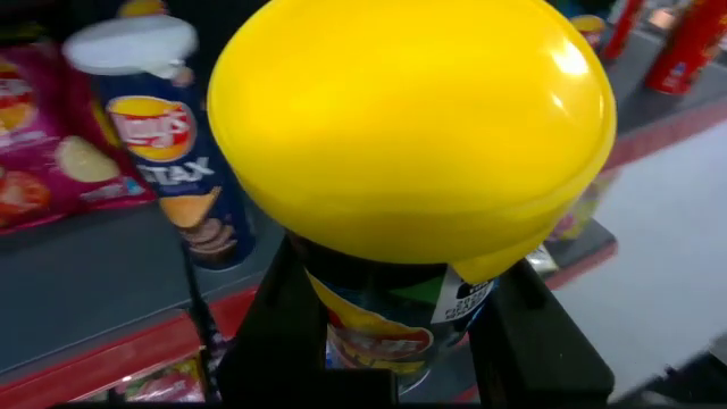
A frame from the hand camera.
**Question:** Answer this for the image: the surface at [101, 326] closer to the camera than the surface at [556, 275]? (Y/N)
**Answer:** Y.

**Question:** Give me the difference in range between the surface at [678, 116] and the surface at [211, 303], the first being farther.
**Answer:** 20.1 centimetres.

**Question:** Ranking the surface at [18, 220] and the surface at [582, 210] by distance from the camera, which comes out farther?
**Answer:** The surface at [582, 210].

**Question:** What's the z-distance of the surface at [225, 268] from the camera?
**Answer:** 32.6 centimetres.

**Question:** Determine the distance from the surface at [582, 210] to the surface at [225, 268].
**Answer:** 79.5 centimetres.

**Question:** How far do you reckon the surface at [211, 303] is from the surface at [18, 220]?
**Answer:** 23.1 centimetres.

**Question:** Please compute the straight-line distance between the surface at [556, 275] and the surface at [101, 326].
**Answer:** 84.8 centimetres.

